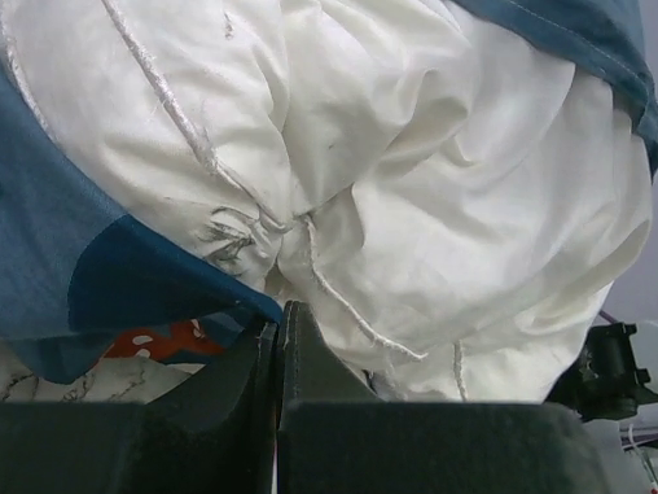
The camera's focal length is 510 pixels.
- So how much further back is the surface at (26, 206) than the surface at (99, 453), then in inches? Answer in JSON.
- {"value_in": 3.2}
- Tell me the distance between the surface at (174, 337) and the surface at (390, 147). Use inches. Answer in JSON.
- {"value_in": 3.7}
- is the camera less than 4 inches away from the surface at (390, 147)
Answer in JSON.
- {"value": false}
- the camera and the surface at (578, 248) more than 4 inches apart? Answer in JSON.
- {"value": true}
